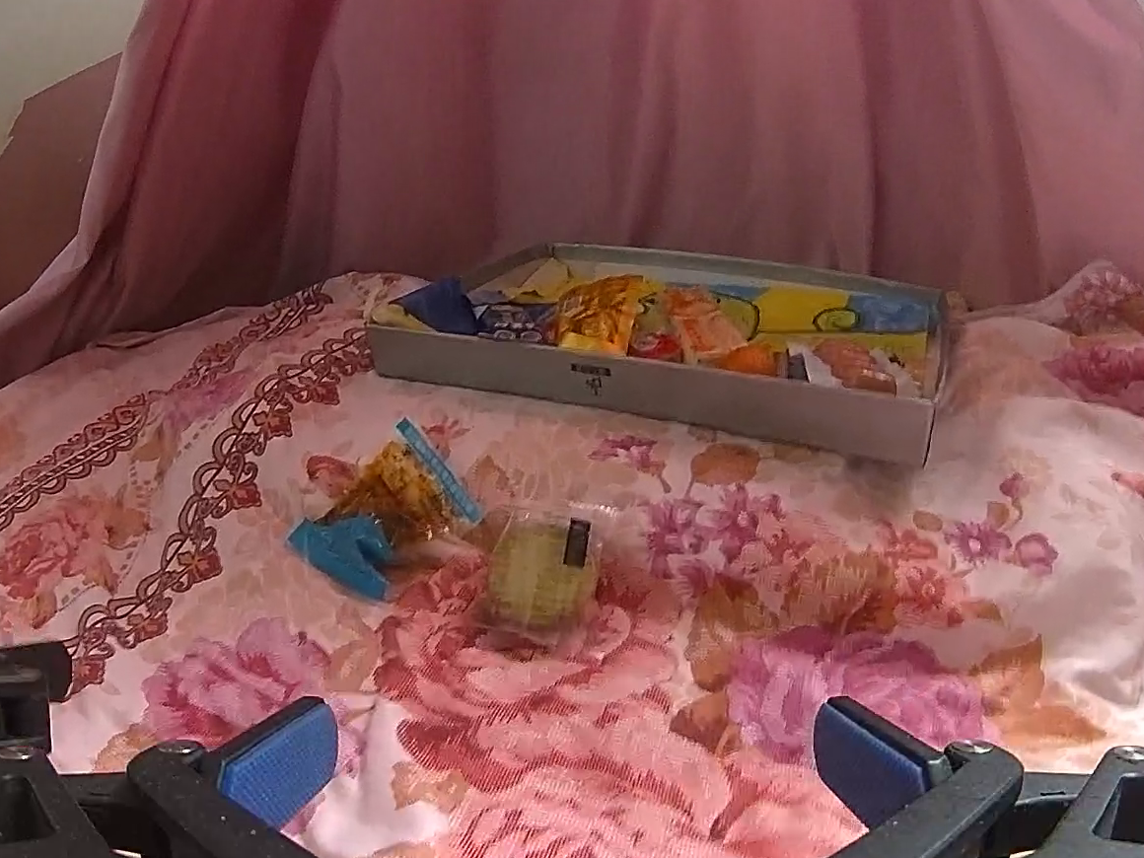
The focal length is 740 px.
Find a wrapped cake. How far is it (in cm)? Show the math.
Pixel: (543, 572)
Opposite edges: (526, 637), (560, 507)
Span in pixels = sqrt((560 - 526)**2 + (637 - 507)**2) = 134 px
Actual span ~ 6.1 cm
Distance from the camera = focal length * actual span / span in pixels = 740 * 6.1 / 134 = 33.7 cm
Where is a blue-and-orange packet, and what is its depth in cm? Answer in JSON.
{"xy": [386, 518], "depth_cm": 36.4}
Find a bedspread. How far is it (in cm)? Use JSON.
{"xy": [913, 636], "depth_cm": 31.2}
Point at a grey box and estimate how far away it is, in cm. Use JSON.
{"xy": [765, 409], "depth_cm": 36.4}
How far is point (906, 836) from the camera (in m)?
0.068
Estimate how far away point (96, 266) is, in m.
0.586
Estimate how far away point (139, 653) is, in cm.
30.4
